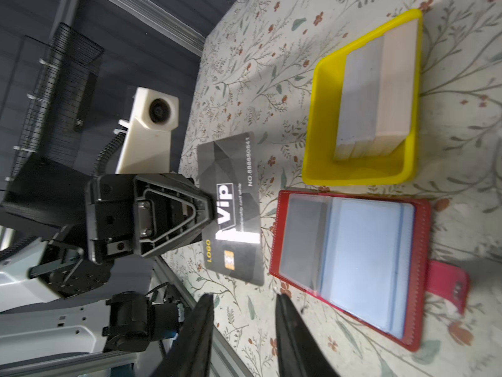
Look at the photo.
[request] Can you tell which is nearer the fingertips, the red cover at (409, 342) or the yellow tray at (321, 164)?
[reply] Go with the red cover.
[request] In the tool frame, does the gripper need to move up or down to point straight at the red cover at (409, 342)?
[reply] Shift down.
